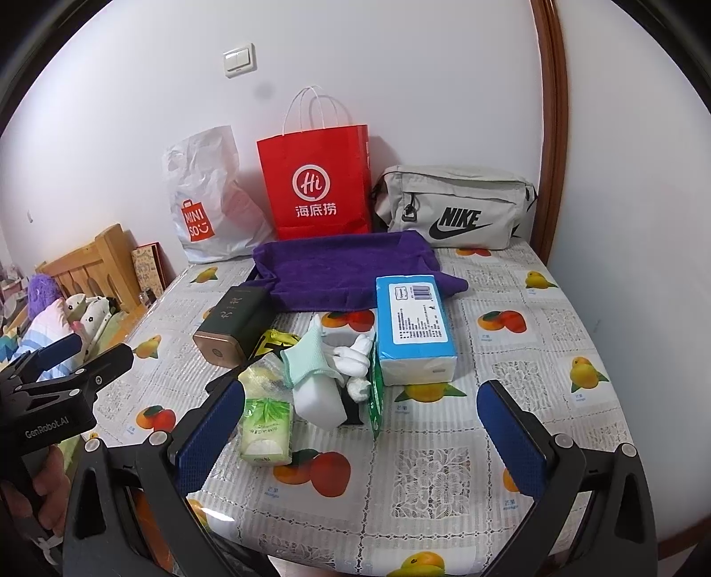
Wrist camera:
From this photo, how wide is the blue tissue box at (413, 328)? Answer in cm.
approximately 9.0 cm

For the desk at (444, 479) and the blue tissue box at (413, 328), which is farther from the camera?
the blue tissue box

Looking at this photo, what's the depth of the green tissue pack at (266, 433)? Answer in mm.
approximately 258 mm

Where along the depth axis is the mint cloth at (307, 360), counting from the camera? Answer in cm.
approximately 28.4 cm

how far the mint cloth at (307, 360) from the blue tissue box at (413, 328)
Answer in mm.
approximately 130 mm

